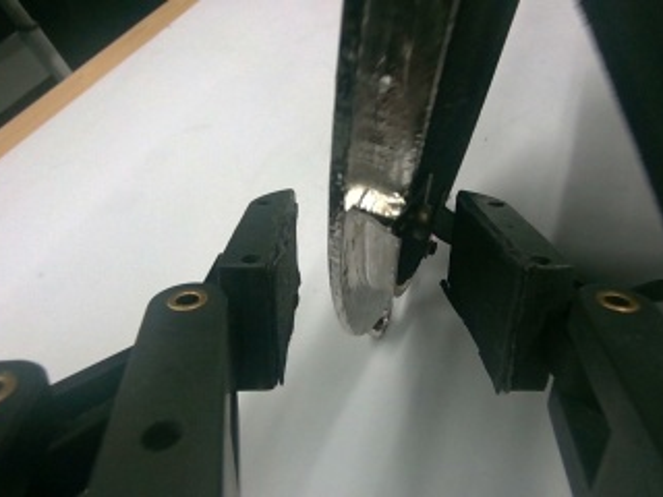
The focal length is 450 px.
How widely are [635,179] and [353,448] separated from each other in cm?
14.9

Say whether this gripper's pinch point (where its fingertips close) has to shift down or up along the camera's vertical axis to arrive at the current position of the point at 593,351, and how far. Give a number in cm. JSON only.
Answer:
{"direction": "down", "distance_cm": 2.0}

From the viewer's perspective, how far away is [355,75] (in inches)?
2.91

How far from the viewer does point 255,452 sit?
0.464 feet

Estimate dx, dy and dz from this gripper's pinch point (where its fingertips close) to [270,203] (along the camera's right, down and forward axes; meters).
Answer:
(-0.022, -0.006, -0.002)

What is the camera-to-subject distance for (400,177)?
0.084 meters

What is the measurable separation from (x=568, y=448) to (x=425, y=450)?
6.5 cm

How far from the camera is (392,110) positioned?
0.253ft

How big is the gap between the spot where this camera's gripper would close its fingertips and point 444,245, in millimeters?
77

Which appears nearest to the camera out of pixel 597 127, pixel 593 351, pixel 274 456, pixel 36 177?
pixel 593 351

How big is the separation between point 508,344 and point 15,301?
22.4 cm

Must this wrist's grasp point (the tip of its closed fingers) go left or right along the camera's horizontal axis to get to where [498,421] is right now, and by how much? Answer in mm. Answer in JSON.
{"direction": "right", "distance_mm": 41}

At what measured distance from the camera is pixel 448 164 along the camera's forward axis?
88 millimetres

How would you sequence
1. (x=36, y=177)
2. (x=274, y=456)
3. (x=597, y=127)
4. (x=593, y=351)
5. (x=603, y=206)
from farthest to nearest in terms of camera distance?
(x=36, y=177) → (x=597, y=127) → (x=603, y=206) → (x=274, y=456) → (x=593, y=351)

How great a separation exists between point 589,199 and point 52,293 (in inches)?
9.35

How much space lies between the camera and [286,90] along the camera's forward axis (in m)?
0.291

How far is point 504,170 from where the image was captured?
0.640ft

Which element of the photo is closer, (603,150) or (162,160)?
(603,150)

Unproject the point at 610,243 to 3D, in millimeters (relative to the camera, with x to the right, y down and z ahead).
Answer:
(101, -2, 158)

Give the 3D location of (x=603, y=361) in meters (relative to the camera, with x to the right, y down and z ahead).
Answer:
(0.039, 0.016, 0.063)

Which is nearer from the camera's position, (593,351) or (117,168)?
(593,351)

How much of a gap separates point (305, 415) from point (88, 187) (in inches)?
7.93

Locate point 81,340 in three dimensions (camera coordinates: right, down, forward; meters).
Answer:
(-0.103, 0.038, 0.188)

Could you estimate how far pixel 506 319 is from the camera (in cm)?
8.3

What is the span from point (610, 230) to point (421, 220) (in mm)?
109

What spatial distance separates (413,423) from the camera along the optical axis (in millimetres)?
135

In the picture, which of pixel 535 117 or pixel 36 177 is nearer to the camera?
pixel 535 117
